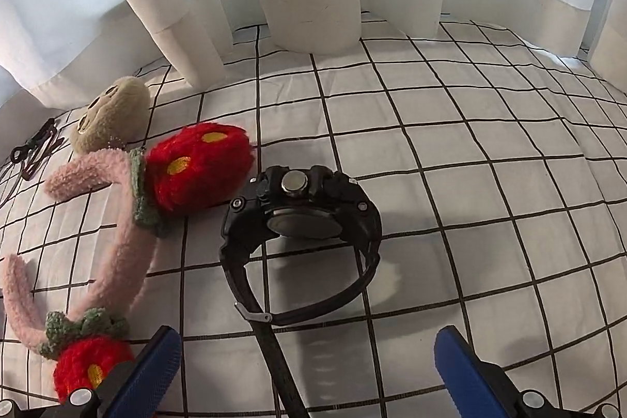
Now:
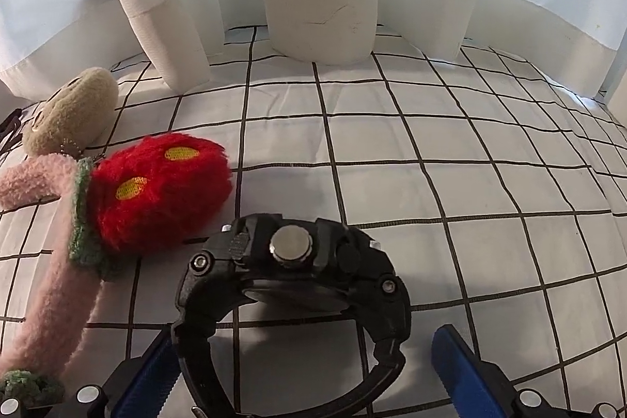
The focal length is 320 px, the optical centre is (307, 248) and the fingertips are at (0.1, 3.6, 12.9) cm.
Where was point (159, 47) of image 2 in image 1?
[181, 55]
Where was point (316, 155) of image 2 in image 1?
[318, 129]
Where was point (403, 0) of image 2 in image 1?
out of view
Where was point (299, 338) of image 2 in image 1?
[312, 262]
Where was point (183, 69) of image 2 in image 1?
[202, 71]
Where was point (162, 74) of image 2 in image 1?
[185, 76]
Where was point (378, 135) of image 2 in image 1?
[367, 109]
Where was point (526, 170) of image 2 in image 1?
[498, 125]
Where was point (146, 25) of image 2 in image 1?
[168, 38]
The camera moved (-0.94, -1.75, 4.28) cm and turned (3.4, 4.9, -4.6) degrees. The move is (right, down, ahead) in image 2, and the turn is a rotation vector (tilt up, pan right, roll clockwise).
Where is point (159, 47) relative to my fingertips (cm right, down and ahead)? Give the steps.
Same point in image 1: (181, 55)
Lens distortion: noticeable, but triangulation still works here
With the camera's turn undone = (181, 55) rotated by (-3.4, -4.9, 4.6) degrees = (169, 63)
Parallax in y = 63 - 47 = 16 px
Pixels from centre = 63 - 248 = -185 px
Depth = (focal length * move down - pixels from centre * move ahead) / parallax = (320 * (-1.75) - (-185) * 4.28) / 16 = (-560 - (-791.8)) / 16 = 231.8 / 16 = 14.5 cm
Right of the camera: about -8.7 cm
Down from the camera: about -11.8 cm
Offset = (right, down, depth) - fingertips = (-8.7, -11.8, 14.5) - (0.1, 3.6, 12.9) = (-8.8, -15.4, 1.6) cm
Between the fingers? no
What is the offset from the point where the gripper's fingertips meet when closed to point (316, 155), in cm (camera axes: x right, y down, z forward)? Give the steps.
Same point in image 1: (318, 129)
Lens distortion: small
With the camera's turn undone = (318, 129) rotated by (-3.4, -4.9, 4.6) degrees = (299, 150)
Parallax in x = 299 - 316 = -17 px
Pixels from centre = 299 - 307 = -8 px
Depth = (focal length * move right - pixels from centre * move ahead) / parallax = (320 * (-0.94) - (-8) * 4.28) / (-17) = (-300.8 - (-34.24)) / (-17) = -266.56 / (-17) = 15.7 cm
Right of the camera = (x - centre x) * depth / focal length = (316 - 307) * 15.7 / 320 = 0.4 cm
Down from the camera = (y - centre y) * depth / focal length = (155 - 248) * 15.7 / 320 = -4.6 cm
Offset = (right, down, depth) - fingertips = (0.4, -4.6, 15.7) - (0.1, 3.6, 12.9) = (0.3, -8.2, 2.8) cm
Between the fingers? no
